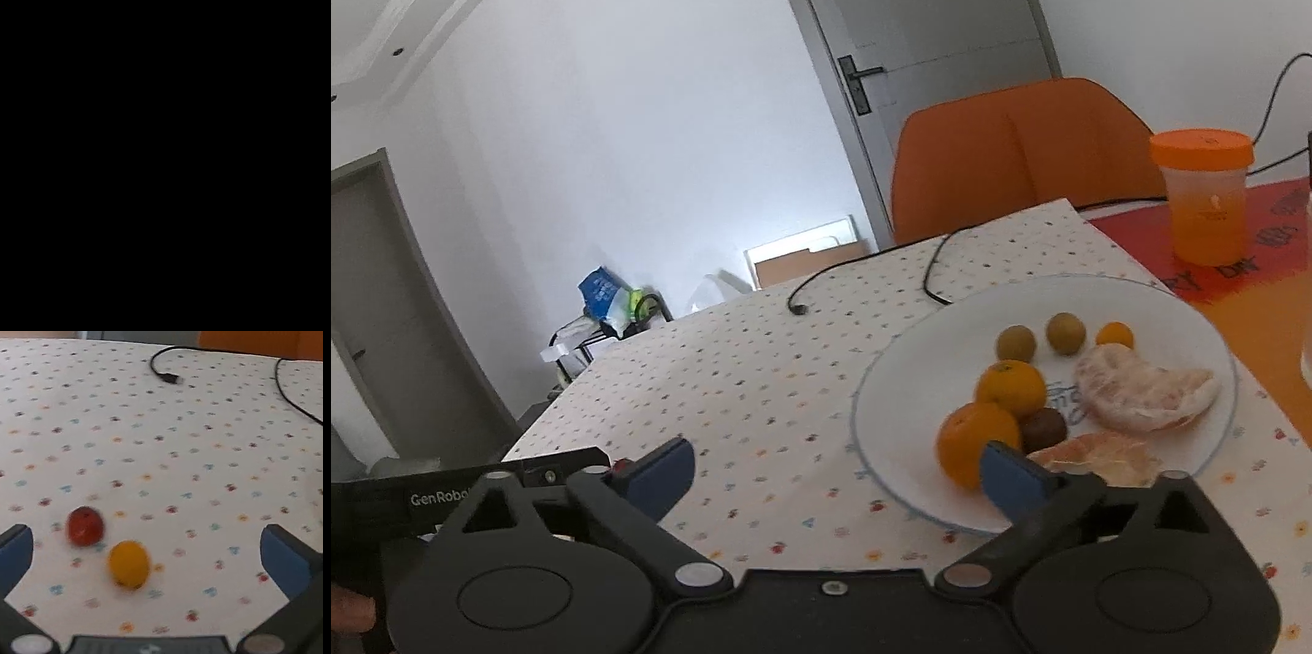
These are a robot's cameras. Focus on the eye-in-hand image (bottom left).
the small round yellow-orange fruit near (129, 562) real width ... 2.4 centimeters.
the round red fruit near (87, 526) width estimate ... 2.4 centimeters.
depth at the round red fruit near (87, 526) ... 23.4 centimeters.
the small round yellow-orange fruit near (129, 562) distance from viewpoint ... 21.3 centimeters.
